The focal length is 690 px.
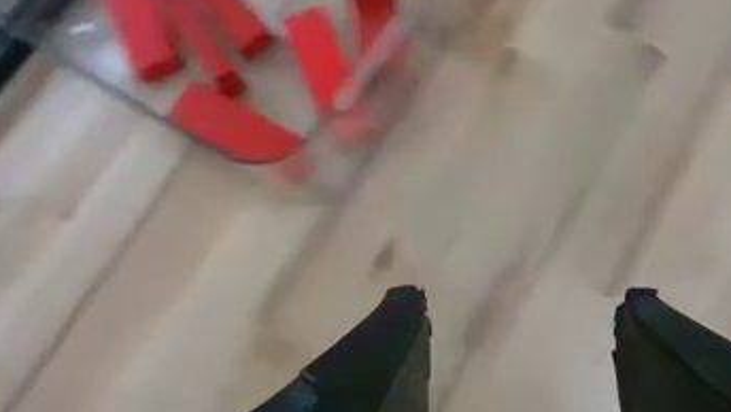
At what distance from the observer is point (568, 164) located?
1.310 ft

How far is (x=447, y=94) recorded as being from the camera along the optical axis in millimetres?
426

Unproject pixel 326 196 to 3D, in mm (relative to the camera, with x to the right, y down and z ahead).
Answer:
(-22, -6, 421)

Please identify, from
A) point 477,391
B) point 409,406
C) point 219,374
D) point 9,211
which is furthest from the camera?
point 9,211

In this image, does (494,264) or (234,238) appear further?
(234,238)

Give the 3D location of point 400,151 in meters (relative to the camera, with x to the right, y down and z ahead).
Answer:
(0.023, -0.033, 0.421)

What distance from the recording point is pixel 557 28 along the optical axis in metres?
0.425

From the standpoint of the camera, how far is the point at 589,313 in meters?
0.374

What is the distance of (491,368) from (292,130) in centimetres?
18.7

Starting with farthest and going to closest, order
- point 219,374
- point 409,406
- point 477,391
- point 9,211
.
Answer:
point 9,211 > point 219,374 > point 477,391 > point 409,406

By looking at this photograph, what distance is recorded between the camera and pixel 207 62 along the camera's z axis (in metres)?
0.441

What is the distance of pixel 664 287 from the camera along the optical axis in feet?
1.212

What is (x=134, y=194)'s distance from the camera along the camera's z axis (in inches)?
17.47

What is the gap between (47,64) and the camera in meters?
0.481

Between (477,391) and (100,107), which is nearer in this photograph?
(477,391)

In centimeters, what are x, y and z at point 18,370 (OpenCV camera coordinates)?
(-19.7, 9.4, 42.5)

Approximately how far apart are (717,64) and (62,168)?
413mm

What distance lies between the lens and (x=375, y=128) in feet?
1.400

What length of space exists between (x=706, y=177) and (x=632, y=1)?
0.125 meters

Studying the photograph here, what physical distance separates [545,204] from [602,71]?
95 millimetres

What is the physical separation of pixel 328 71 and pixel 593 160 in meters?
0.169

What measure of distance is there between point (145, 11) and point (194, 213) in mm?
135

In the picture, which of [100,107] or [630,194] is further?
[100,107]
